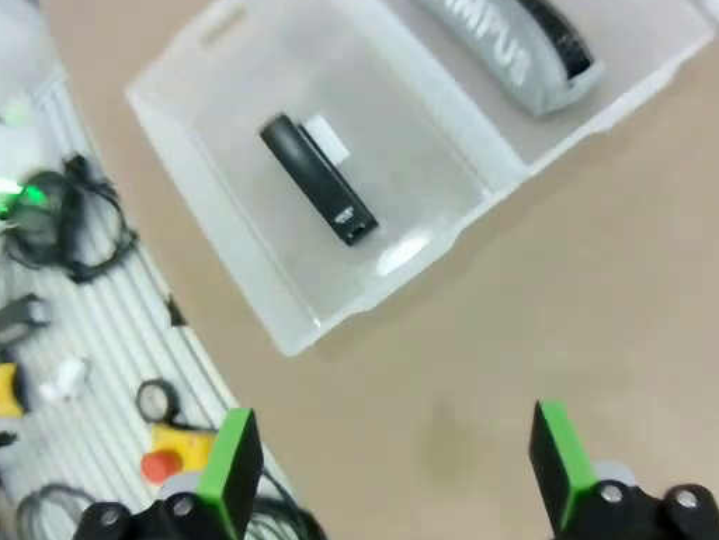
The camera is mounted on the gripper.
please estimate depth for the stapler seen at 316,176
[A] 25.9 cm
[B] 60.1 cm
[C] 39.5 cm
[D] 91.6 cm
[C] 39.5 cm
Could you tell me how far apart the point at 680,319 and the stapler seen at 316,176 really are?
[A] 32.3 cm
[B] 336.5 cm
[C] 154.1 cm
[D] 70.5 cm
[A] 32.3 cm
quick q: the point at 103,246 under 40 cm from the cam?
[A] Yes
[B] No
[B] No
